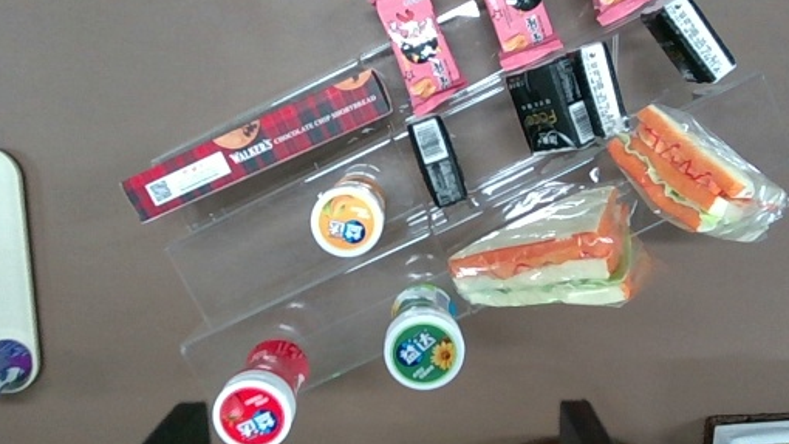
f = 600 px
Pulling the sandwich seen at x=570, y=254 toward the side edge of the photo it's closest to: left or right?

Right.

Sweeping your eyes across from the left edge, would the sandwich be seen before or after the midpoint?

After.

